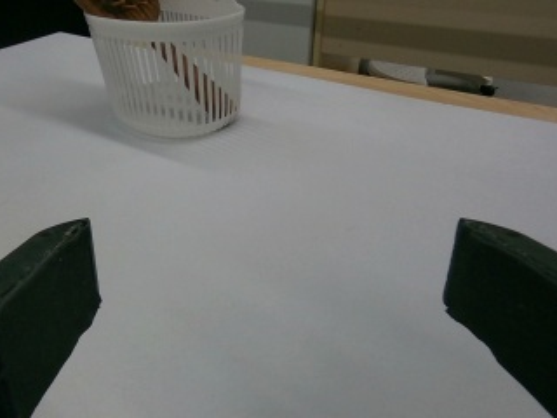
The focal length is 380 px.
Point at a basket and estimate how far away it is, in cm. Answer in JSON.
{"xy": [167, 74], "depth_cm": 29.1}
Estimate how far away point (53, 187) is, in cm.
28.2
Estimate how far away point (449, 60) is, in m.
1.24
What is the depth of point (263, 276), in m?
0.21
